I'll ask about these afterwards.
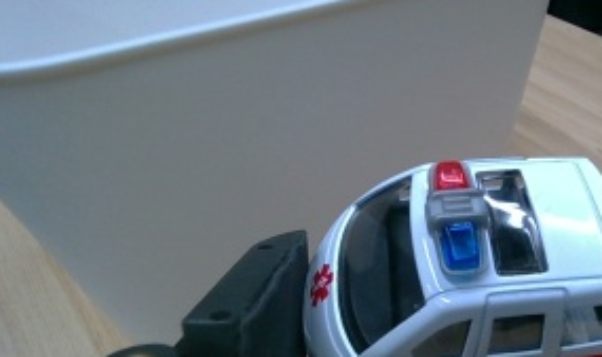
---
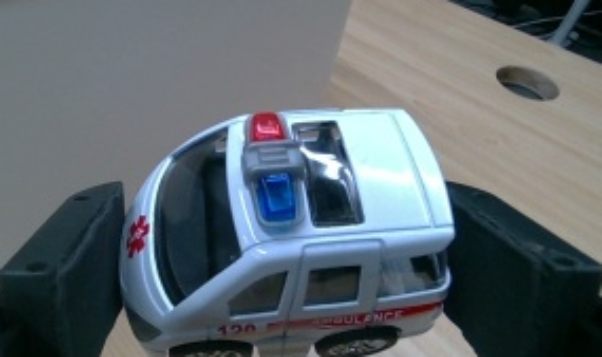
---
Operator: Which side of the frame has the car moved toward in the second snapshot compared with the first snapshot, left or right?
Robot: left
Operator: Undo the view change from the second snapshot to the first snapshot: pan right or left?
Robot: right
